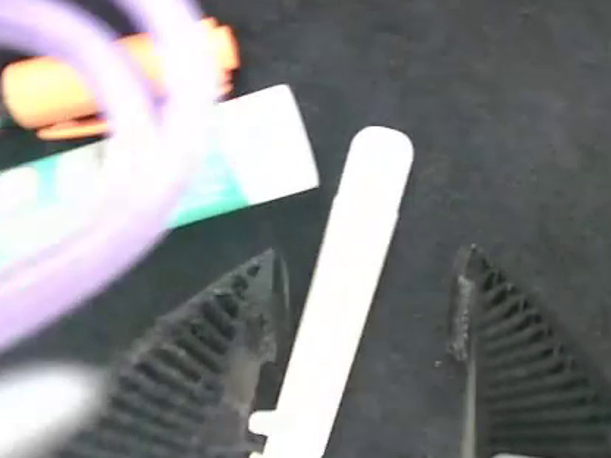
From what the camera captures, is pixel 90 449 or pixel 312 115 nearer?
pixel 90 449

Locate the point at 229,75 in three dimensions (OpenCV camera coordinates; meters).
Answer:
(-0.015, -0.031, 0.132)

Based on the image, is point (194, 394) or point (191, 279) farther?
point (191, 279)

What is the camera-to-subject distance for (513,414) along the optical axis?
9.1 cm

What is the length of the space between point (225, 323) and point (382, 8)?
67mm

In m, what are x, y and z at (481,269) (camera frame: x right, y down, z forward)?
(0.032, 0.007, 0.120)

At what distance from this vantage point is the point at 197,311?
11.4cm

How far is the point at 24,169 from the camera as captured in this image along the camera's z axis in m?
0.128

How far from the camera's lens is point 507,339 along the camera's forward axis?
105 mm

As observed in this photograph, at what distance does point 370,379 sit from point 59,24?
9.7cm

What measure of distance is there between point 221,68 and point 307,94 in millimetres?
18

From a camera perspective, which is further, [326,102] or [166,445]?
[326,102]

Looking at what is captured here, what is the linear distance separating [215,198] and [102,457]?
53 millimetres

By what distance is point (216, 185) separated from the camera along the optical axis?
126 millimetres

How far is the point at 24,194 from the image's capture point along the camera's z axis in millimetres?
124

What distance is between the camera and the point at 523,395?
0.310ft

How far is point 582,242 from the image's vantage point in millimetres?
140

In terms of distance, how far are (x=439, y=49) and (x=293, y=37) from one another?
2.9cm

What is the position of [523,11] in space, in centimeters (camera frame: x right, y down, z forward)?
(4.2, -4.2, 12.6)

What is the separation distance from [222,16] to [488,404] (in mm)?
86

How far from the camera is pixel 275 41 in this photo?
0.427 feet
